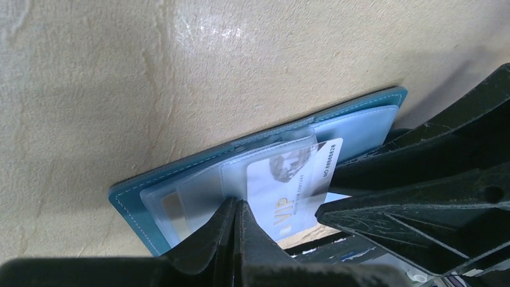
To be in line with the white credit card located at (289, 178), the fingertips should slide 29 mm to the right.
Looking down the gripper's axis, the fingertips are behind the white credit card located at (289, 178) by 12 mm.
